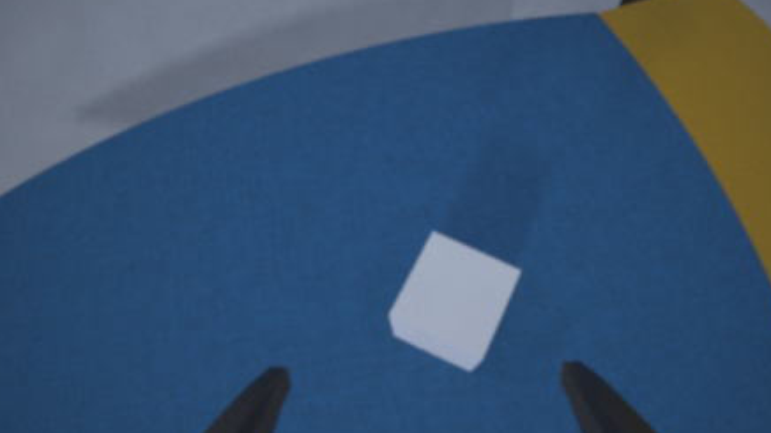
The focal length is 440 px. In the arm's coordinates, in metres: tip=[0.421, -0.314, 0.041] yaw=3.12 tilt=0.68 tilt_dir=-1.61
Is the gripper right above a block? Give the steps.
Block: at (453, 301)
Going straight down, the gripper lands at: (422, 397)
Error right in the image ≈ 0.013 m
Error up in the image ≈ 0.038 m
Image right, in the arm's axes = (cos(yaw), sin(yaw)) = (cos(3.12), sin(3.12)) = (-1.000, 0.022)
Image up, in the arm's axes = (-sin(yaw), cos(yaw)) = (-0.022, -1.000)
Move = error right · image right + error up · image up = 0.013 · (-1.000, 0.022) + 0.038 · (-0.022, -1.000) = (-0.014, -0.038) m
Target = tip + move = (0.421, -0.314) + (-0.014, -0.038) = (0.407, -0.352) m
Distance to move = √((-0.014)² + (-0.038)²) = 0.040 m
Lined up (within 0.02 m)? 0.040 ≥ 0.02, so no
